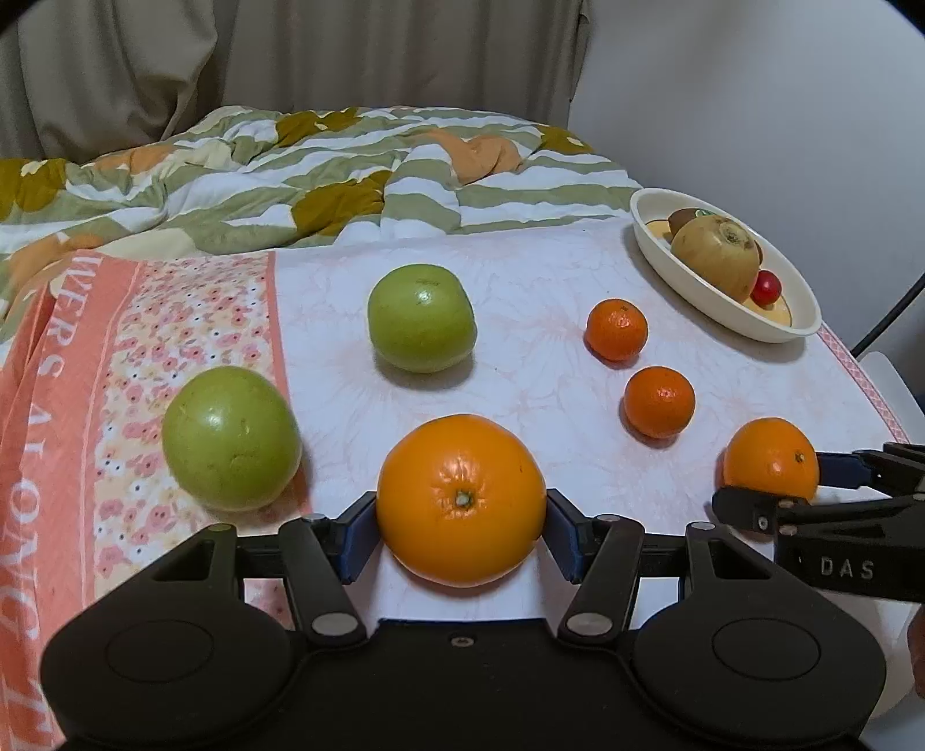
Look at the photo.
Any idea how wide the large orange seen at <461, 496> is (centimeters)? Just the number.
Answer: 5.3
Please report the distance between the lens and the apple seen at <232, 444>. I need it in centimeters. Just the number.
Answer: 13.1
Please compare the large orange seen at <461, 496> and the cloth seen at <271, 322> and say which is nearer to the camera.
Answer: large orange
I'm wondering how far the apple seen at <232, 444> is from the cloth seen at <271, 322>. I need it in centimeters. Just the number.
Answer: 11.0
